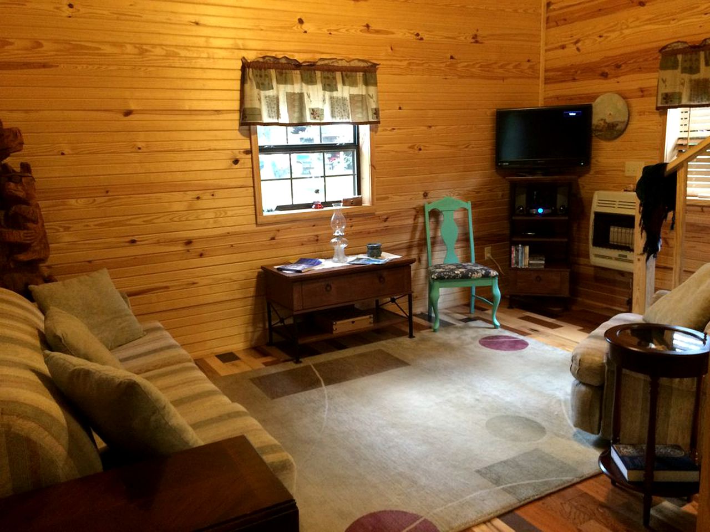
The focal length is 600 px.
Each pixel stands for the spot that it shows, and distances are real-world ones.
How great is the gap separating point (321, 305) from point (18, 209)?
74.0 inches

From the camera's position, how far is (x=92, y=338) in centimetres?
222

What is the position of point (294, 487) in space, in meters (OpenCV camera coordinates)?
(-0.20, 0.74, 2.01)

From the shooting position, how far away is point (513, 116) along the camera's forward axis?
16.5 ft

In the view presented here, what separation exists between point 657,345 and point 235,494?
1765mm

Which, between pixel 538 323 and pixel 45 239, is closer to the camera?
pixel 45 239

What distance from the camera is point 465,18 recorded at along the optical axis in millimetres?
4926

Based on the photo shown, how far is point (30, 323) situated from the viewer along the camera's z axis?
2.38 metres

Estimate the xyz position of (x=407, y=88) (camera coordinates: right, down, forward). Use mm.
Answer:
(410, -1391, 4730)

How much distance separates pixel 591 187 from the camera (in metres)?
5.08

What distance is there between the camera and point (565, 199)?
16.4 ft

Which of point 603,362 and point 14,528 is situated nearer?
point 14,528

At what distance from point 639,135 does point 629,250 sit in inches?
34.9

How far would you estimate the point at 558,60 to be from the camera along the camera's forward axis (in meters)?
5.22

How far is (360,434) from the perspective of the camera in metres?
3.04

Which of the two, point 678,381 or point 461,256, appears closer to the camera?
point 678,381

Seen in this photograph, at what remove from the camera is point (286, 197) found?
4.53 meters

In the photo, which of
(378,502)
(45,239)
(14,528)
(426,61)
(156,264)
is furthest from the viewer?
(426,61)

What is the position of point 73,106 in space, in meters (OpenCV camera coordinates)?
(-1.68, -0.96, 3.61)

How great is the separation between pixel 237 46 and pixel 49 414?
3093 millimetres

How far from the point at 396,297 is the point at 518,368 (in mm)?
1133

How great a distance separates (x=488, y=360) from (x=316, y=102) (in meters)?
2.15

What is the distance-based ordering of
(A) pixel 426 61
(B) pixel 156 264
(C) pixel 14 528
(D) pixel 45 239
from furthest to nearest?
1. (A) pixel 426 61
2. (B) pixel 156 264
3. (D) pixel 45 239
4. (C) pixel 14 528
